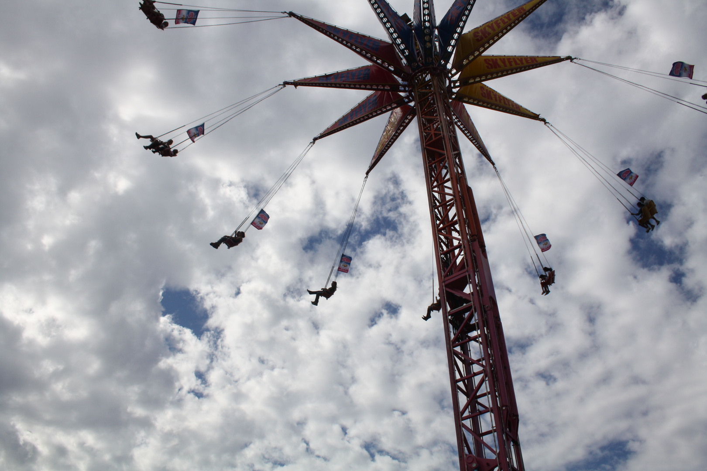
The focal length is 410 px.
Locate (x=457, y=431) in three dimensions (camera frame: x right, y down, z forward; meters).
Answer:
(3.39, 6.40, 13.45)

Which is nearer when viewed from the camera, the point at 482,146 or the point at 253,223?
the point at 253,223

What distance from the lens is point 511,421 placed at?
1321 centimetres

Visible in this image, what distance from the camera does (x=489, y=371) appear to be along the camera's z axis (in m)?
13.5

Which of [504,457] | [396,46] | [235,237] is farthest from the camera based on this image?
[396,46]

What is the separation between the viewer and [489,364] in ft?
44.7

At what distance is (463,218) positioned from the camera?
16609 millimetres

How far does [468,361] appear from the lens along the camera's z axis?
14.4 m

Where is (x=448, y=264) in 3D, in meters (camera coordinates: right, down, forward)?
(3.94, 1.22, 17.05)

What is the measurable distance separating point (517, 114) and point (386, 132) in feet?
23.3

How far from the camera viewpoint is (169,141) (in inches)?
667

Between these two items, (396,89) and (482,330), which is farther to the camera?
(396,89)

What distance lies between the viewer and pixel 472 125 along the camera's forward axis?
77.0ft

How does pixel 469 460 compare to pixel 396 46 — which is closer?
pixel 469 460

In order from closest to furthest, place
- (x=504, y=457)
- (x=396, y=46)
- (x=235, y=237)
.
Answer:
(x=504, y=457), (x=235, y=237), (x=396, y=46)

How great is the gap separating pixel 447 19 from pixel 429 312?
47.5 ft

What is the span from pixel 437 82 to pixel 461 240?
28.9 feet

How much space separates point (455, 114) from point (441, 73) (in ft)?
7.16

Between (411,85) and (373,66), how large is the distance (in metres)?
2.27

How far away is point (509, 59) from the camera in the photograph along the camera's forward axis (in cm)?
2084

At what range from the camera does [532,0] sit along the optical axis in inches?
776

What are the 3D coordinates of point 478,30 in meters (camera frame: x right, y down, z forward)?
(6.08, -9.99, 20.12)

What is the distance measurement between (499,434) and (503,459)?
685 millimetres
